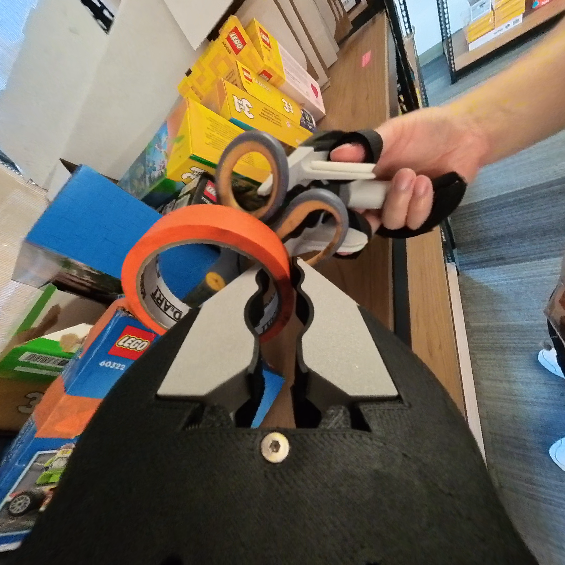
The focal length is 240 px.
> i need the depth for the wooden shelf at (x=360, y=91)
42.0 cm
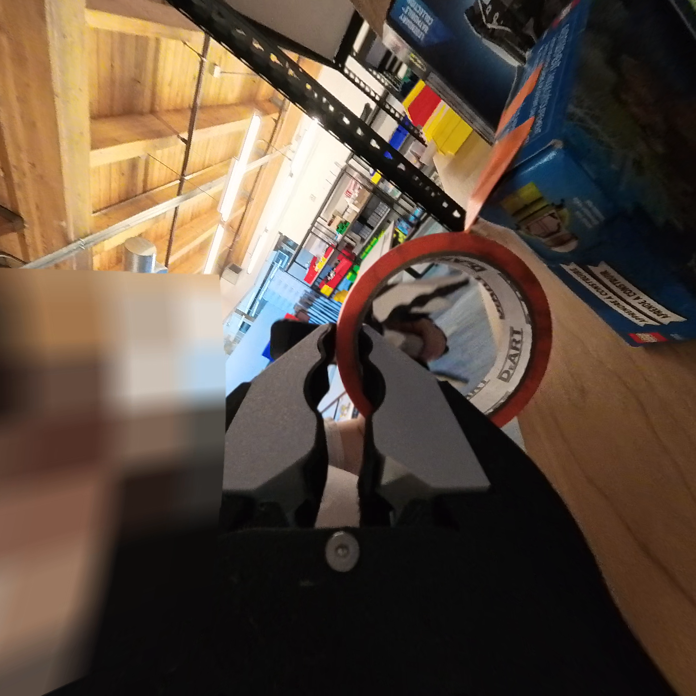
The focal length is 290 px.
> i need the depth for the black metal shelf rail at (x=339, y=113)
45.8 cm
